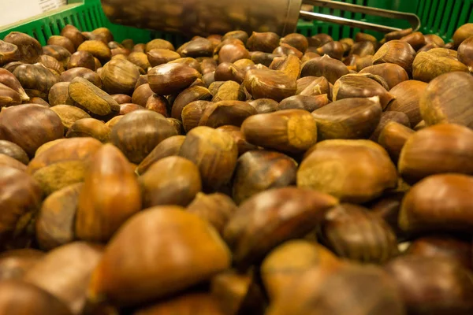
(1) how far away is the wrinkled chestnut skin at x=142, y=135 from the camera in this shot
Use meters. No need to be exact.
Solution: Somewhere near 0.22 meters.
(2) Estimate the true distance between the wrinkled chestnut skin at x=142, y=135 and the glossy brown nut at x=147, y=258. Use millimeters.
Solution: About 86 millimeters.
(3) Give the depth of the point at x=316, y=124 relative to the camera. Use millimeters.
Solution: Depth: 220 millimeters.
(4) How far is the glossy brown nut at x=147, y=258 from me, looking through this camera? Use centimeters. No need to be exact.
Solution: The camera is 14 centimeters from the glossy brown nut at x=147, y=258.
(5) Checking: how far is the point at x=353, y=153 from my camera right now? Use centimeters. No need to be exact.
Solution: The camera is 19 centimeters from the point at x=353, y=153.
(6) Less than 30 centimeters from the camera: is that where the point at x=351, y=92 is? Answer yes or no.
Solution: yes
